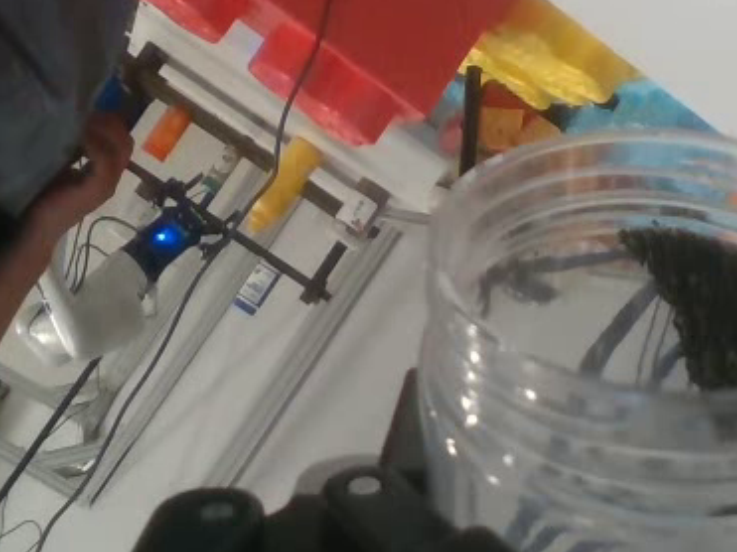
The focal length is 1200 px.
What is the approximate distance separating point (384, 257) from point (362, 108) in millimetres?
1829

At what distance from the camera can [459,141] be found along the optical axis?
1.174 m

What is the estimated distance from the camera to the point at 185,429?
3.518 metres

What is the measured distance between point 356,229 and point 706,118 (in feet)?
4.258

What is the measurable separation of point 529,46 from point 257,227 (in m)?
1.081

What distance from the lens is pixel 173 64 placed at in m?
2.176

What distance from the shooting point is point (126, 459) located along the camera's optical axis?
3.886 meters

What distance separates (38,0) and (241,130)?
45.38 inches

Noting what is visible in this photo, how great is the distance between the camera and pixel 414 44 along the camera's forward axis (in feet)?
2.968

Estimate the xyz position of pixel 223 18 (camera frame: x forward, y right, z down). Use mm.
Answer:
(918, -111, -198)

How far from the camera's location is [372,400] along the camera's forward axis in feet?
8.041

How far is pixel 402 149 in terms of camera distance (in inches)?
58.59

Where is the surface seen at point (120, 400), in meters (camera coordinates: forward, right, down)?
(4.180, -0.848, 0.423)

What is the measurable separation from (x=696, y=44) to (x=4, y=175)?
0.650m

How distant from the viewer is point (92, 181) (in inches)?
44.58

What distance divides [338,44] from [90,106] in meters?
0.306

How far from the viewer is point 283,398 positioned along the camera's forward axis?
2810 millimetres

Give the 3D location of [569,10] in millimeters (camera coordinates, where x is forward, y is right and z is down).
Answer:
(678, 115, -152)
